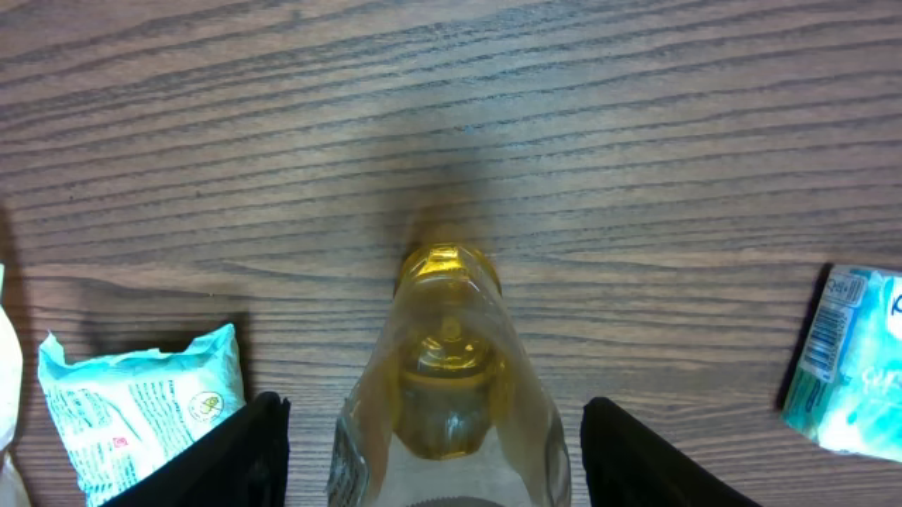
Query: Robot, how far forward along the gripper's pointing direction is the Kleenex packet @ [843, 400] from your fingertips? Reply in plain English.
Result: Approx. 7.1 cm.
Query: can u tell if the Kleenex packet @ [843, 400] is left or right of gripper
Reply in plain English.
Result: Pretty sure it's right.
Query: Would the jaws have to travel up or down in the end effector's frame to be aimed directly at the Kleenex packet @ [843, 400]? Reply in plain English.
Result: It's down in the gripper's frame.
